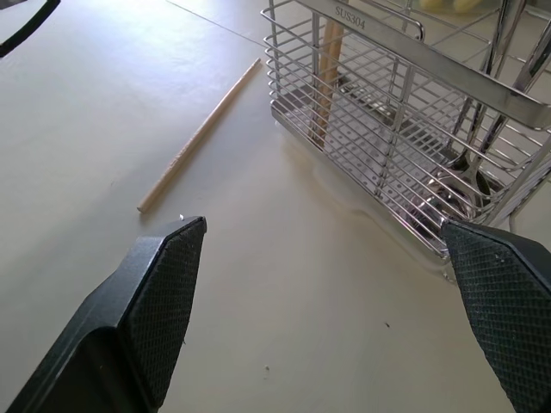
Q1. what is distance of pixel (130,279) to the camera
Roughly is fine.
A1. 7 centimetres

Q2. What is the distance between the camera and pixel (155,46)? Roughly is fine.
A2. 46 centimetres

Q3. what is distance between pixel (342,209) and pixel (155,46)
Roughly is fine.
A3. 37 centimetres

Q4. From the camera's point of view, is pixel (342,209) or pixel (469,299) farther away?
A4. Pixel (342,209)

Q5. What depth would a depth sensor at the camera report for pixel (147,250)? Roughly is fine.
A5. 7 centimetres

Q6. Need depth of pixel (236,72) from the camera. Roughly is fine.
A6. 40 centimetres

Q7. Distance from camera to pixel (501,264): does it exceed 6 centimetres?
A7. Yes

